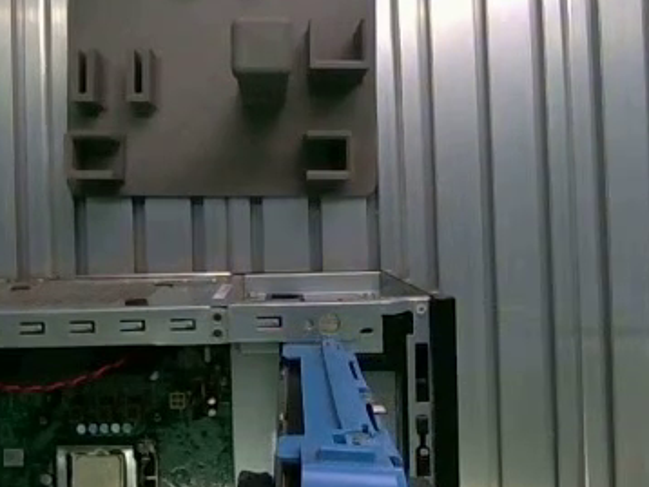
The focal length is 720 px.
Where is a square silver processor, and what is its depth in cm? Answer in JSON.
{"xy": [95, 473], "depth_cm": 45.9}
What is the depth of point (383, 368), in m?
0.330
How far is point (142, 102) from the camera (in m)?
0.460
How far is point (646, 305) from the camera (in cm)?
49.7
